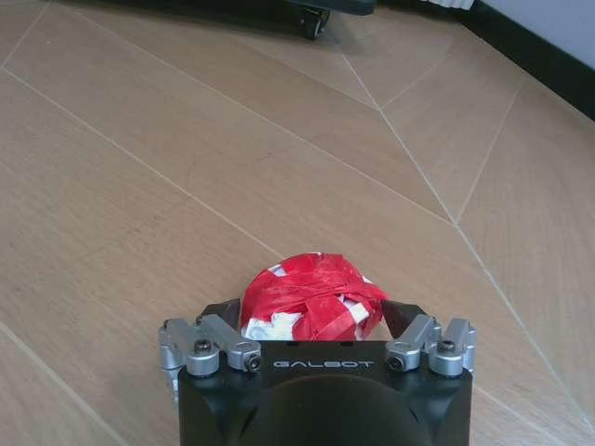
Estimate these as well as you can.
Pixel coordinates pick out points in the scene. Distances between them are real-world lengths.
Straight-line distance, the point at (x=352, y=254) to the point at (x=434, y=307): 6.6 centimeters.
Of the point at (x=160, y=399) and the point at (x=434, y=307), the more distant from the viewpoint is the point at (x=434, y=307).
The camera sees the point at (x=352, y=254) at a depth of 26.4 centimeters.
